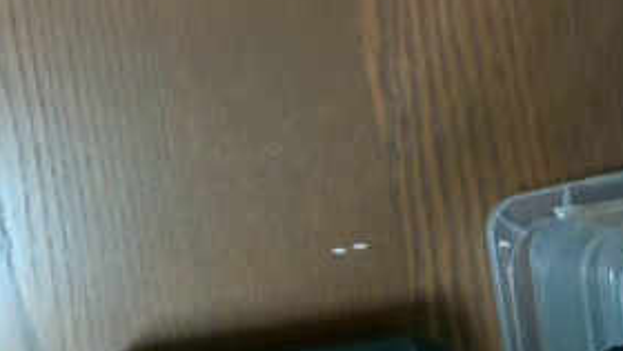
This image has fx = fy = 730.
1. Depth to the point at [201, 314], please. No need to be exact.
36cm
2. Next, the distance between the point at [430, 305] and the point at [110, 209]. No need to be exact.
17cm
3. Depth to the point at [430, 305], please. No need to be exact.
38cm
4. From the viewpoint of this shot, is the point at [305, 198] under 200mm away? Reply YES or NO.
NO
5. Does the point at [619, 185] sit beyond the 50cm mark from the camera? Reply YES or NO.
NO
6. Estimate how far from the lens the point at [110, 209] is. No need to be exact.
35cm
